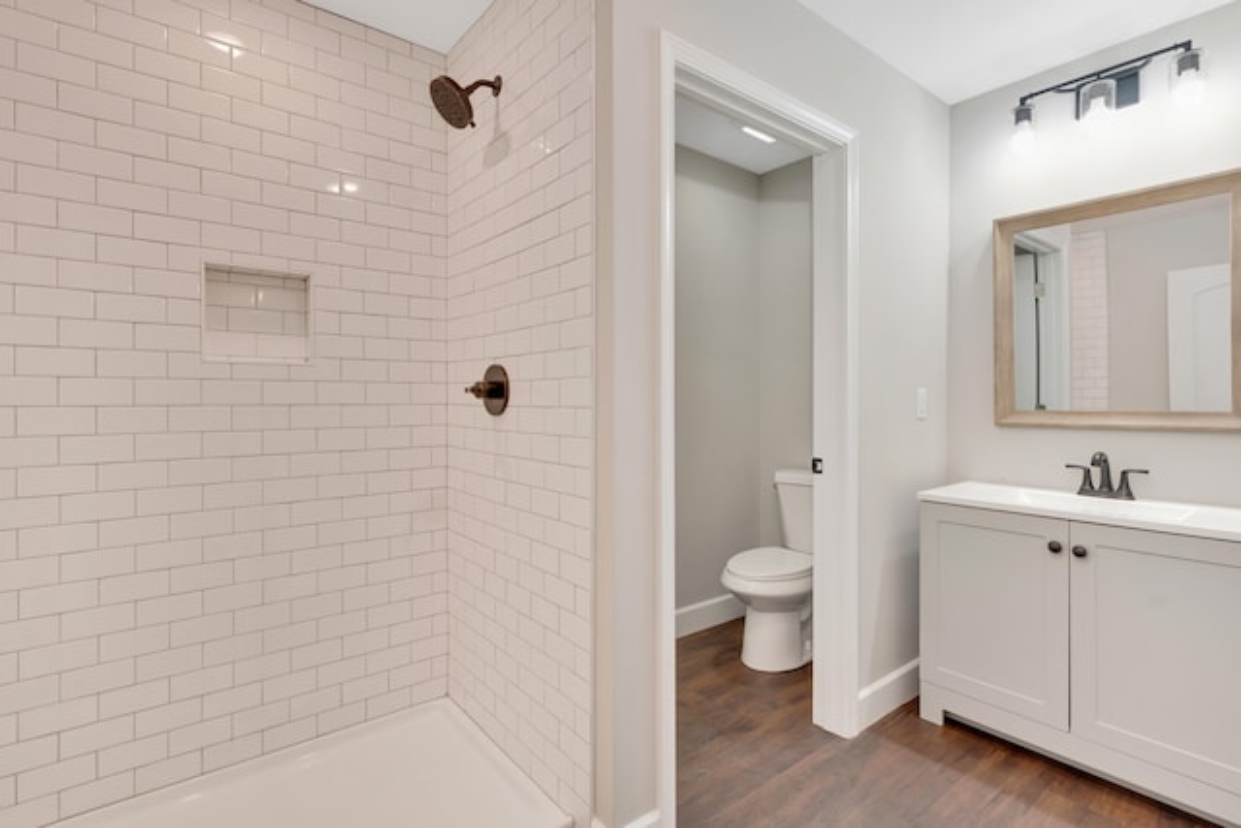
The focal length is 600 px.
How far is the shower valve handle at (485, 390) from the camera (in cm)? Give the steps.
Opposite edges: (465, 390), (506, 389)
True size: about 12.9 cm
Apparent size = sqrt((506 - 465)^2 + (390 - 389)^2) = 41 px
Depth = focal length * true size / apparent size = 600 * 12.9 / 41 = 188.8 cm
